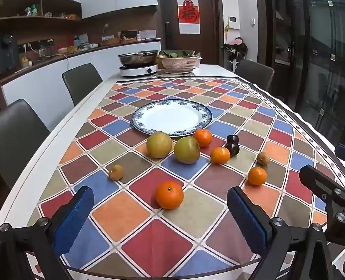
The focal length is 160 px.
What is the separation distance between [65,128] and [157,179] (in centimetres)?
37.3

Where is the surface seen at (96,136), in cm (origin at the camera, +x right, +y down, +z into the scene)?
(-19.4, -0.9, 38.6)

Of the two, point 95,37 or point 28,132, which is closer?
point 28,132

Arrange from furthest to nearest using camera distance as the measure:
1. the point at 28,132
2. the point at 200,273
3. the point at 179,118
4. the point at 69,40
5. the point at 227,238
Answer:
1. the point at 69,40
2. the point at 28,132
3. the point at 179,118
4. the point at 227,238
5. the point at 200,273

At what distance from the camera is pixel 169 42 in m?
2.189

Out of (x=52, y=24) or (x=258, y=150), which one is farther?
(x=52, y=24)

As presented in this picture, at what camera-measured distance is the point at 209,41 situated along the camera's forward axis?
2.206 m

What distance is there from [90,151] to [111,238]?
0.220 m

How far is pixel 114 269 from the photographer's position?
0.461 ft

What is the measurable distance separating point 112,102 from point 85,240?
1.709ft

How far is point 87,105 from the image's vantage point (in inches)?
22.84

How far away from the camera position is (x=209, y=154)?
1.046ft

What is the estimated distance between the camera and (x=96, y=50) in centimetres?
172.8

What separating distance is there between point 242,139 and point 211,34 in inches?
98.29

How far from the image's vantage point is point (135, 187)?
0.833ft

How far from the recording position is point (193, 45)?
88.04 inches

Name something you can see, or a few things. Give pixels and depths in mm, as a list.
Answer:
- blue-rimmed porcelain plate (171, 118): 442 mm
- glossy checkered tablecloth (157, 247): 171 mm

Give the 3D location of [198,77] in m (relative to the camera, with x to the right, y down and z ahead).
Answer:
(0.152, -0.352, 0.855)
